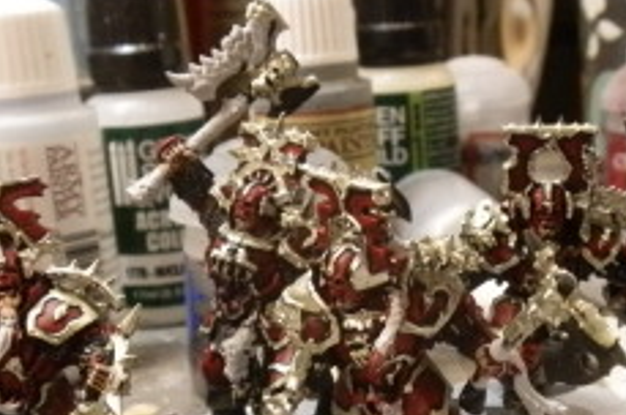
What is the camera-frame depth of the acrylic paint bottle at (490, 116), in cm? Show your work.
Opposite edges: (477, 54), (496, 194)
Real size across the view ≈ 3.8 cm
Size in the image = √((496 − 477)² + (194 − 54)²) = 141 px
Focal length ≈ 1190 px
Depth = focal length × real size ÷ size in the image = 1190 × 3.8 ÷ 141 = 32.1 cm
